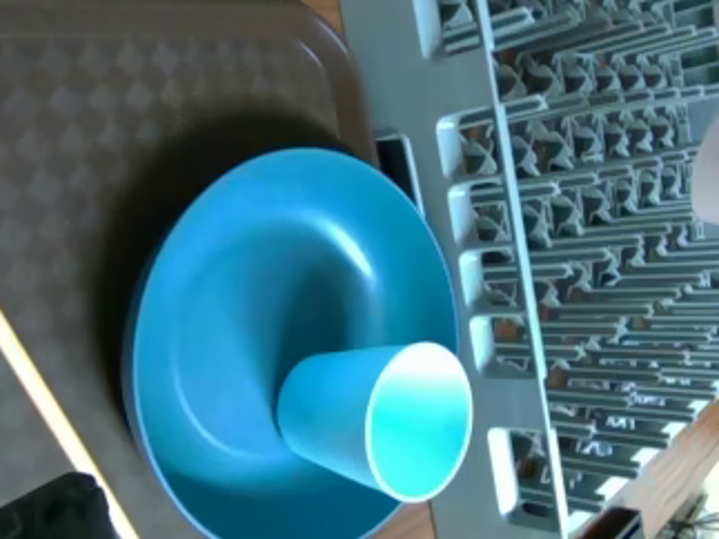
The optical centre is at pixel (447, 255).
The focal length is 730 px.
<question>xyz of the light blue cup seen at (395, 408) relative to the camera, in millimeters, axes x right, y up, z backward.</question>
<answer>(-29, -83, -390)</answer>
